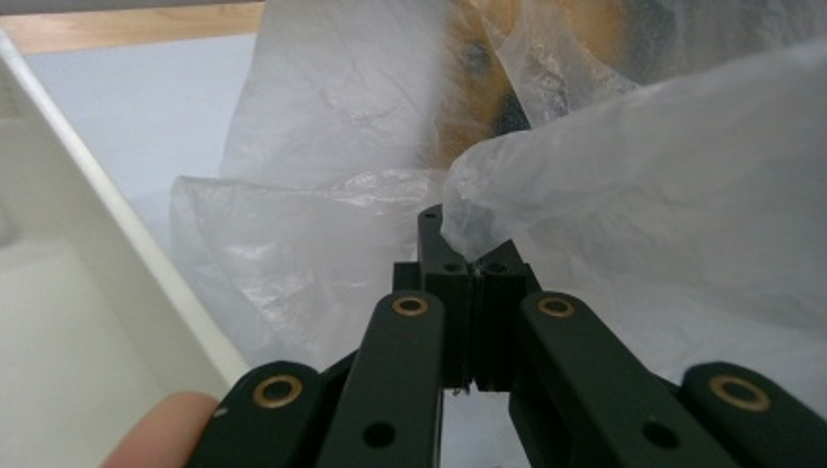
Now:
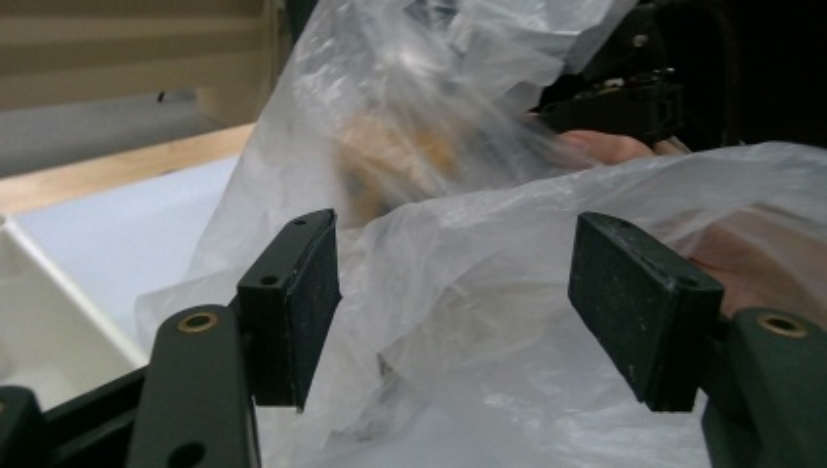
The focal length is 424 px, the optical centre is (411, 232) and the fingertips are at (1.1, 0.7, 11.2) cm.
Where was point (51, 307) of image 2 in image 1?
[53, 167]
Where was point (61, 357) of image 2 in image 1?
[70, 228]
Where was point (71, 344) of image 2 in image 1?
[77, 218]
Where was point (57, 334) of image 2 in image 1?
[64, 203]
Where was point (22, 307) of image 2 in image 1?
[23, 161]
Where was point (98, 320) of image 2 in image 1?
[110, 199]
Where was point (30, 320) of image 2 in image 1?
[34, 180]
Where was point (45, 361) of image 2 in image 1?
[54, 231]
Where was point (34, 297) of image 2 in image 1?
[35, 151]
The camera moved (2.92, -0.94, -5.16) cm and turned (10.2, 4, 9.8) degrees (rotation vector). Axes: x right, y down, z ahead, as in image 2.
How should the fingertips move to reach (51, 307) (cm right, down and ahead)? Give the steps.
Match in image 1: (53, 167)
Lens distortion: small
With the camera's turn undone = (53, 167) rotated by (-10.2, -4, -9.8) degrees = (-1, 309)
Disparity in x = -1 - 51 = -52 px
Pixels from centre = -1 - 411 = -412 px
Depth = (focal length * move right - pixels from centre * move ahead) / disparity = (424 * 2.92 - (-412) * (-5.16)) / (-52) = (1238.08 - 2125.92) / (-52) = -887.84 / (-52) = 17.1 cm
Right of the camera ≈ -14.7 cm
Down from the camera ≈ 3.0 cm
From the fingertips = (right, down, depth) - fingertips = (-14.7, 3.0, 17.1) - (1.1, 0.7, 11.2) = (-15.8, 2.3, 5.9) cm
Between the fingers? no
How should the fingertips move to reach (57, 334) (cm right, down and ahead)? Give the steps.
Match in image 1: (64, 203)
Lens distortion: small
With the camera's turn undone = (64, 203) rotated by (-10.2, -4, -9.8) degrees = (12, 346)
Disparity in x = 12 - 57 = -45 px
Pixels from centre = 12 - 411 = -399 px
Depth = (focal length * move right - pixels from centre * move ahead) / disparity = (424 * 2.92 - (-399) * (-5.16)) / (-45) = (1238.08 - 2058.84) / (-45) = -820.76 / (-45) = 18.2 cm
Right of the camera ≈ -15.4 cm
Down from the camera ≈ 4.4 cm
From the fingertips = (right, down, depth) - fingertips = (-15.4, 4.4, 18.2) - (1.1, 0.7, 11.2) = (-16.5, 3.7, 7.0) cm
Between the fingers? no
